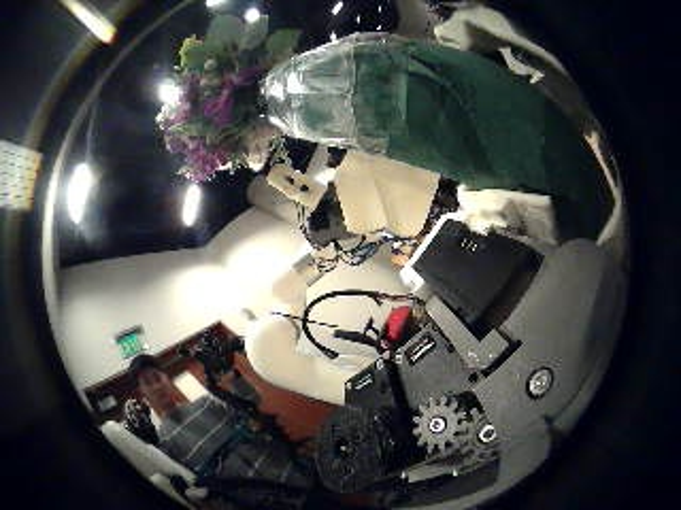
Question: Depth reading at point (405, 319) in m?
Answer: 1.53

